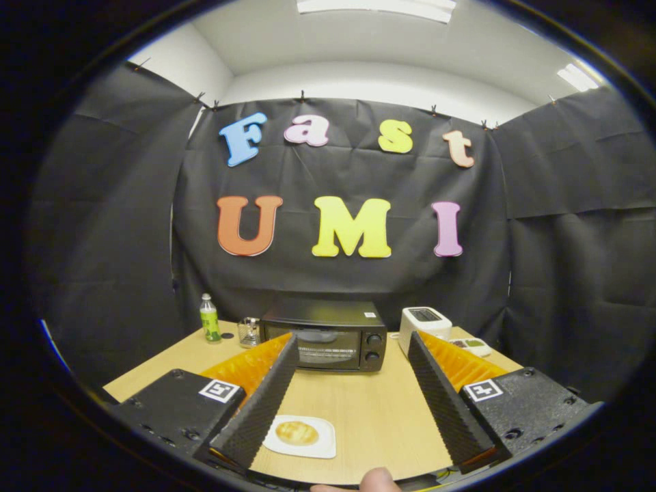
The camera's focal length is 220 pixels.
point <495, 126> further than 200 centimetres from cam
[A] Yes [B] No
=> [B]
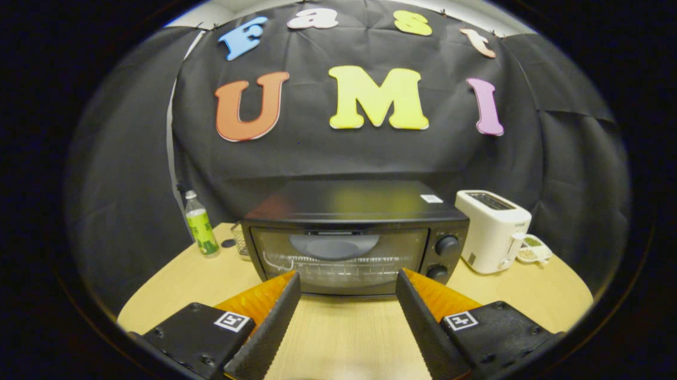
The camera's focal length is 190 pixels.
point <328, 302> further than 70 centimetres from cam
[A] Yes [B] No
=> [B]
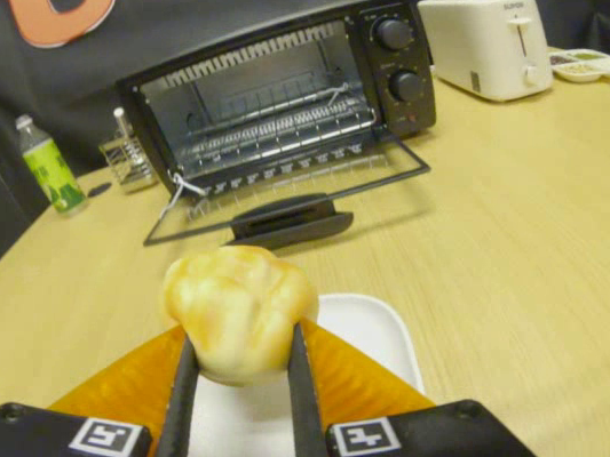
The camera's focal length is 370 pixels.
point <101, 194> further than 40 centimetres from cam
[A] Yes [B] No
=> [A]
